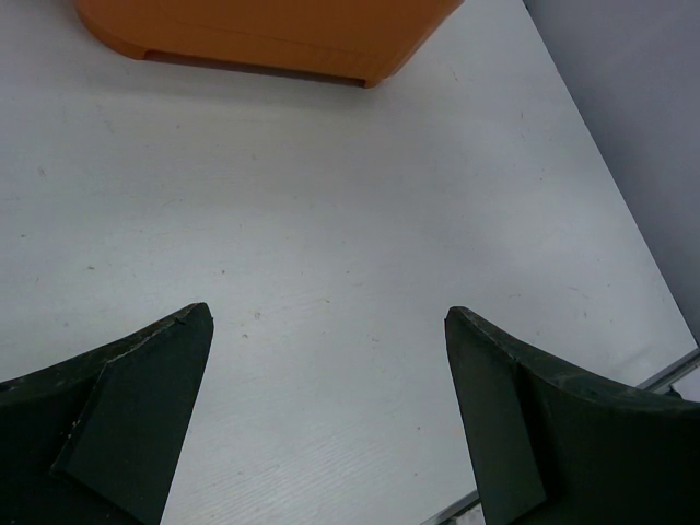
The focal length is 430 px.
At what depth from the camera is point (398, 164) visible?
1.581 ft

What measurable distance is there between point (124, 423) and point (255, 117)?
0.37 meters

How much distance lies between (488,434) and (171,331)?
0.09 meters

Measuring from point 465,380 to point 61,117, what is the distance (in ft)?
1.18

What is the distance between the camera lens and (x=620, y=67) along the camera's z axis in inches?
28.12

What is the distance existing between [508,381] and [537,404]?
0.53 inches

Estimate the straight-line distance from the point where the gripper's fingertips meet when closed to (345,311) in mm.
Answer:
239

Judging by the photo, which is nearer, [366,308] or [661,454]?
[661,454]

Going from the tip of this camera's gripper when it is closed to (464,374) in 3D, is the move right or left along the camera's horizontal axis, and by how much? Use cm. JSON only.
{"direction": "right", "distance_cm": 4.1}

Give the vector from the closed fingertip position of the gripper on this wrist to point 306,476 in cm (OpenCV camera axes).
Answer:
(-2.1, 14.2, 17.5)

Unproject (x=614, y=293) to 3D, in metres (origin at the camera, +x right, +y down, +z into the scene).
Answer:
(0.376, 0.037, 0.587)

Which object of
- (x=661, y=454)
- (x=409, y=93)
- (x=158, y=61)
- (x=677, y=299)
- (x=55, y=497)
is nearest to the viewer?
(x=661, y=454)

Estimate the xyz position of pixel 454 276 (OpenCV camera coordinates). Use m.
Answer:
(0.121, 0.010, 0.463)

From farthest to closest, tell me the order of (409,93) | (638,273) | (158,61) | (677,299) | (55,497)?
1. (677,299)
2. (638,273)
3. (409,93)
4. (158,61)
5. (55,497)

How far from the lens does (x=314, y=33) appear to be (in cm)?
39.0

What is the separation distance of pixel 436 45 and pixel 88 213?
1.662ft

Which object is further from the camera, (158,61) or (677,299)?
(677,299)

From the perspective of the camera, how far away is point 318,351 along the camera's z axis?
36.3cm

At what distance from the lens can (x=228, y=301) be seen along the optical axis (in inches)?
13.48

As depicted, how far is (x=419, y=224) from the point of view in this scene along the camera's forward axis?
465mm

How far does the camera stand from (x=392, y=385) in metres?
0.38

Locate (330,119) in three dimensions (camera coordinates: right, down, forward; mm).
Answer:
(-12, -157, 458)

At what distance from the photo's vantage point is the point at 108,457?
87 mm

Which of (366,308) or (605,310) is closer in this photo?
(366,308)

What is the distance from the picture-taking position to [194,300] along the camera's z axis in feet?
1.08

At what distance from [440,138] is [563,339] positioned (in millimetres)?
285

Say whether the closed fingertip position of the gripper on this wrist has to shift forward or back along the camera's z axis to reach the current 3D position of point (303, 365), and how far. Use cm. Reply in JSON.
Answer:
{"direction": "forward", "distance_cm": 20.3}
